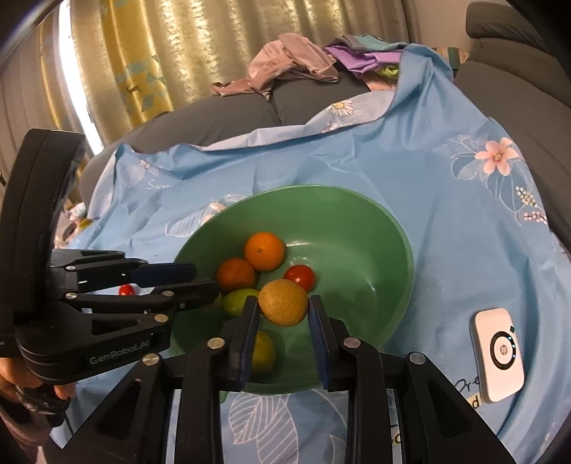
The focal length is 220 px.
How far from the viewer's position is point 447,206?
277 mm

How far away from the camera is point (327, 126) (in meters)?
0.479

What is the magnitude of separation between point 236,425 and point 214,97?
2.392ft

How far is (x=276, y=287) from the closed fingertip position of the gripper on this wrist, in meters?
0.023

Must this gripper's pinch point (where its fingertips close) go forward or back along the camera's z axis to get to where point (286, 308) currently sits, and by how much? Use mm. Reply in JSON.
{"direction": "back", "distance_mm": 23}

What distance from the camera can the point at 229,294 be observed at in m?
0.211

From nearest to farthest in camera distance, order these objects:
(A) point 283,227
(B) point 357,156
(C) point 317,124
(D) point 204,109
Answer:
1. (A) point 283,227
2. (B) point 357,156
3. (C) point 317,124
4. (D) point 204,109

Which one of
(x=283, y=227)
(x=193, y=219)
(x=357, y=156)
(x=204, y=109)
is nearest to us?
(x=283, y=227)

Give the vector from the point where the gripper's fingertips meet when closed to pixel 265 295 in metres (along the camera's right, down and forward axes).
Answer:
(-0.011, -0.010, -0.018)

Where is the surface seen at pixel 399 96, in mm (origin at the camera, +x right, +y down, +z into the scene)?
(273, -351, 380)

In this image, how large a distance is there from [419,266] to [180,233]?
1.146 feet

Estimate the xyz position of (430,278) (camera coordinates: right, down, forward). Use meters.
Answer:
(0.162, 0.037, 0.202)

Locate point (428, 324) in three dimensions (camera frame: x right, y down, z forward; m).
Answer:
(0.137, 0.076, 0.167)

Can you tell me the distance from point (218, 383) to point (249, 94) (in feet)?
2.129

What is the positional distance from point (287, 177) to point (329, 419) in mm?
383

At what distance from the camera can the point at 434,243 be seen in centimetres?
23.4

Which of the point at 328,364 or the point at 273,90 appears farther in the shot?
the point at 273,90

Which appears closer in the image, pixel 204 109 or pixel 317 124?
pixel 317 124

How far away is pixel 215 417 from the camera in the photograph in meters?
0.046

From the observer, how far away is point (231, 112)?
0.512m

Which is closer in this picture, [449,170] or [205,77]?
[449,170]

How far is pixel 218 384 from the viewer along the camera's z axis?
63 mm

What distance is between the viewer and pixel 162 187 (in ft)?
1.809

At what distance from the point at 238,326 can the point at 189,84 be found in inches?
42.52

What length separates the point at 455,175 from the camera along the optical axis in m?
0.338

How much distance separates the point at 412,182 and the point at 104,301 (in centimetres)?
44.0

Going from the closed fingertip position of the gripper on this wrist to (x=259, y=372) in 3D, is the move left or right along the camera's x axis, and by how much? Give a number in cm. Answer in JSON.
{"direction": "left", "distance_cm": 2.1}
